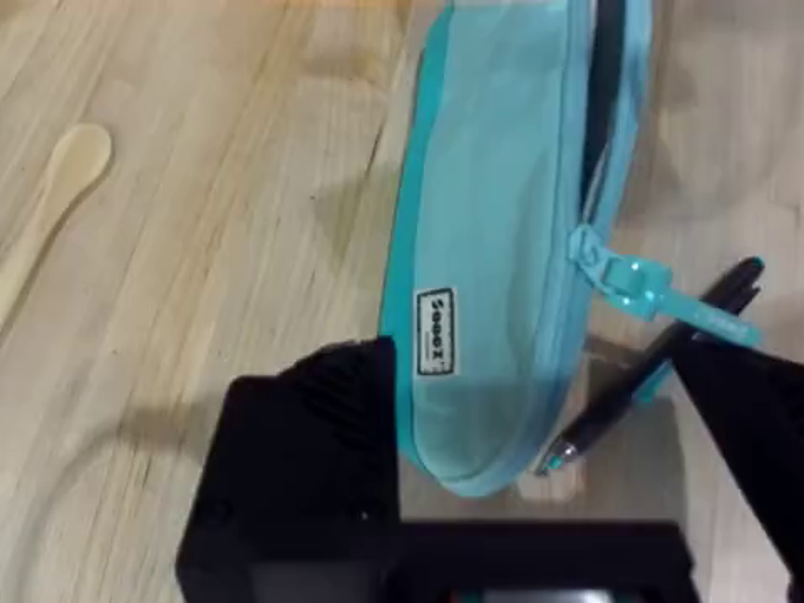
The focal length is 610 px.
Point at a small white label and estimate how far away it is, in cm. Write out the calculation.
Location: (434, 302)
Opposite edges: (436, 290), (436, 374)
Span in the image = 374 - 290 = 84 px
Actual span ~ 3.2 cm
Depth = focal length * actual span / span in the image = 610 * 3.2 / 84 = 23.2 cm
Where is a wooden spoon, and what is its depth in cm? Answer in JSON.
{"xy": [81, 151], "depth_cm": 28.0}
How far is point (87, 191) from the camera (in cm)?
27.8
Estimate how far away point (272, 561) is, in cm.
11.5
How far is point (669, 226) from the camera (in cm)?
29.5
